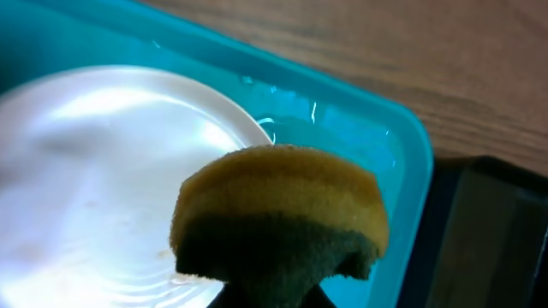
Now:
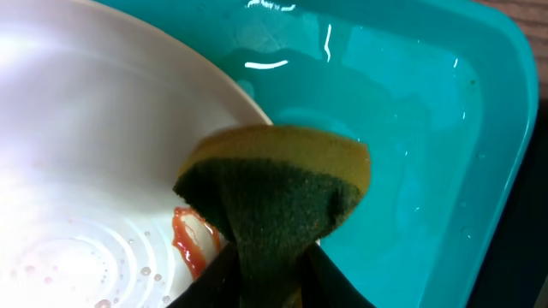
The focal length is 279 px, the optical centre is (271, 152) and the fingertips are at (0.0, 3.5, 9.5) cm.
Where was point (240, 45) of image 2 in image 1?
[266, 111]
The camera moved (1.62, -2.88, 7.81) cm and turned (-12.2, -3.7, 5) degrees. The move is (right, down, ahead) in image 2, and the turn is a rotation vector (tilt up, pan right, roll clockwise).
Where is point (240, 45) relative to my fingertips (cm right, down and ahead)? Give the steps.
In image 1: (266, 111)
Lens distortion: small
With the camera's turn undone = (266, 111) rotated by (12.2, 3.7, -5) degrees = (278, 47)
Disparity in x = 278 - 240 = 38 px
Pixels from centre = 278 - 271 = 7 px
Depth = (focal length · move right - pixels from centre · move ahead) / disparity = (279 · 1.62 - 7 · 7.81) / 38 = (451.98 - 54.67) / 38 = 397.31 / 38 = 10.5 cm
Right of the camera = (x - centre x) · depth / focal length = (240 - 271) · 10.5 / 279 = -1.2 cm
Down from the camera = (y - centre y) · depth / focal length = (45 - 152) · 10.5 / 279 = -4.0 cm
From the fingertips = (right, down, depth) - fingertips = (-1.2, -4.0, 10.5) - (0.0, 3.5, 9.5) = (-1.2, -7.5, 1.0) cm
Would closing now pinch that exact spot? no
